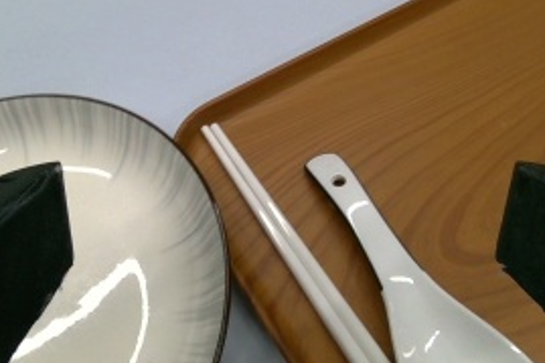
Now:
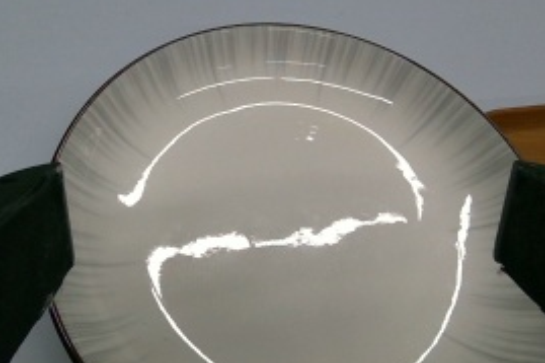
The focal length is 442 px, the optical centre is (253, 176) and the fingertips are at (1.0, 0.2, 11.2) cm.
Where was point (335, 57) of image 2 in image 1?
[24, 118]
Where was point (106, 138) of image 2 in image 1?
out of view
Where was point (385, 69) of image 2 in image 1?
[72, 113]
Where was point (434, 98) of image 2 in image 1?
[120, 126]
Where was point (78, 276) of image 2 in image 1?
out of view
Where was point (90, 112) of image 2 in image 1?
out of view
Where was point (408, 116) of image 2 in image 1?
[110, 148]
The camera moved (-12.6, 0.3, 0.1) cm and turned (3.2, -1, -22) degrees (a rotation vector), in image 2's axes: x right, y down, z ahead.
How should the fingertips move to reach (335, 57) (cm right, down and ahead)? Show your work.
Same point in image 1: (24, 118)
Lens distortion: small
Corrected for the turn = (24, 118) rotated by (-3.2, 1, 22) degrees = (69, 64)
Parallax in x = 69 − 335 = -266 px
Pixels from centre = 69 − 253 = -184 px
Depth = (focal length × move right − pixels from centre × move ahead) ÷ parallax = (442 × (-12.6) − (-184) × 0.1) ÷ (-266) = (-5569.2 − (-18.4)) ÷ (-266) = -5550.8 ÷ (-266) = 20.9 cm
Right of the camera = (x − centre x) × depth ÷ focal length = (335 − 253) × 20.9 ÷ 442 = 3.9 cm
Down from the camera = (y − centre y) × depth ÷ focal length = (57 − 176) × 20.9 ÷ 442 = -5.6 cm
Offset = (right, down, depth) − fingertips = (3.9, -5.6, 20.9) − (1.0, 0.2, 11.2) = (2.9, -5.8, 9.7) cm
Between the fingers? no
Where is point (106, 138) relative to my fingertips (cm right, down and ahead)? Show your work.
Same point in image 1: out of view, so can't triangulate
Depth ≈ 16.8 cm
Right of the camera = (x − centre x) × depth ÷ focal length = (106 − 253) × 16.8 ÷ 442 = -5.6 cm
Down from the camera = (y − centre y) × depth ÷ focal length = (138 − 176) × 16.8 ÷ 442 = -1.4 cm
Offset = (right, down, depth) − fingertips = (-5.6, -1.4, 16.8) − (1.0, 0.2, 11.2) = (-6.6, -1.6, 5.6) cm
Between the fingers? no
